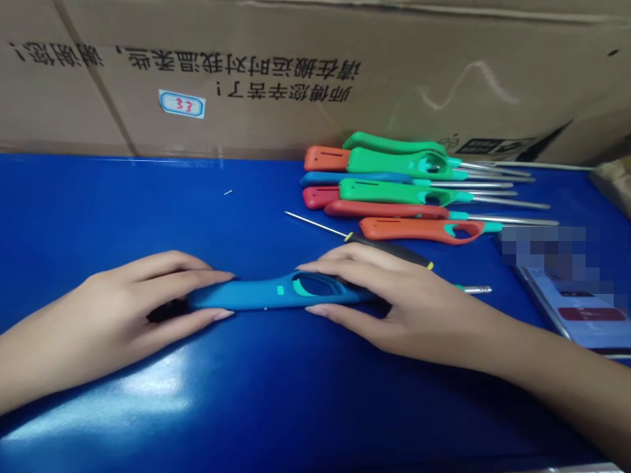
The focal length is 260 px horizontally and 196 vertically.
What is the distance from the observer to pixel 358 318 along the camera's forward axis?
199 mm

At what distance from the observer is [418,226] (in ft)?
1.00

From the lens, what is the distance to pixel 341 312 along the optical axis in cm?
20.5

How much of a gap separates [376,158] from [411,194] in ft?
0.22

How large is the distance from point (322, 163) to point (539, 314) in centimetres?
28.7

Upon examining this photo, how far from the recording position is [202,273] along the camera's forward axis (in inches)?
6.84

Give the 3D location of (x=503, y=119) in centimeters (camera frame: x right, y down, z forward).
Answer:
(20.4, -17.1, 37.3)

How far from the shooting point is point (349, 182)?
29.5cm

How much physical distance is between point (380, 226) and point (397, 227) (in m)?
0.02

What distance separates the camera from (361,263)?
207mm

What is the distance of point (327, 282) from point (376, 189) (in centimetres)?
14.2

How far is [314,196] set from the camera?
302 millimetres

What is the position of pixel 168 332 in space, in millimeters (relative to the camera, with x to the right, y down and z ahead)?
(-96, 84, 152)

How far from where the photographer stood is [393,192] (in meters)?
0.31

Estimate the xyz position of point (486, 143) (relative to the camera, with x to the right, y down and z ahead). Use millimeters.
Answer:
(210, -153, 411)

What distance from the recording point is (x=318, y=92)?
28.1cm
